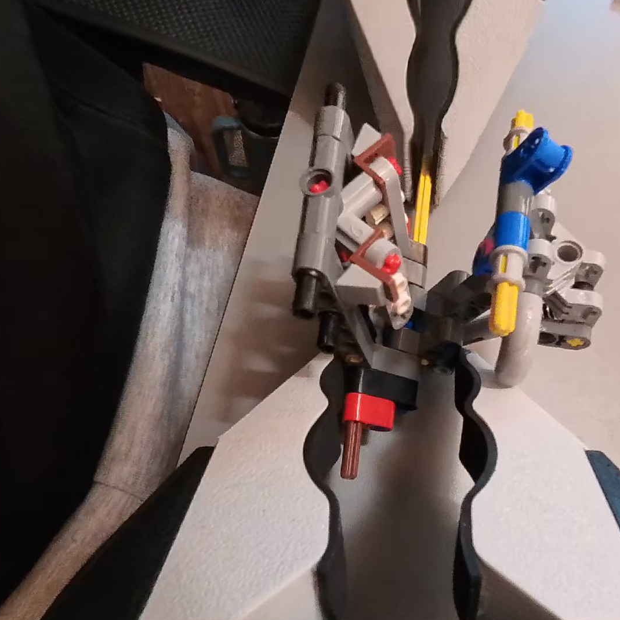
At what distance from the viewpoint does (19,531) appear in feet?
0.534

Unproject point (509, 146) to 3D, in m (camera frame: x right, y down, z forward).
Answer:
(0.046, -0.036, 0.106)

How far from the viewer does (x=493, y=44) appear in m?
0.152

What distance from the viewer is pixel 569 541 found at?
0.061 metres

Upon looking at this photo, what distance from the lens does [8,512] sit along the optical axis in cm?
16.0

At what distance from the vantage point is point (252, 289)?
169 mm

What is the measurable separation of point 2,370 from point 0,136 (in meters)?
0.068

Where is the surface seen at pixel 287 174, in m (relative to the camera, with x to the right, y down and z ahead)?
(-0.005, -0.047, 0.190)

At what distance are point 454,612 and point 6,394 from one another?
151mm

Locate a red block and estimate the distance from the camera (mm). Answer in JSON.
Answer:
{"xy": [369, 409], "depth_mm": 123}

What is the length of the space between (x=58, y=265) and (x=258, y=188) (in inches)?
29.45

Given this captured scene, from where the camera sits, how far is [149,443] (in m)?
0.194

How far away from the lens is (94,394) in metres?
0.191

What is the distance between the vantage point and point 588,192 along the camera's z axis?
185 millimetres
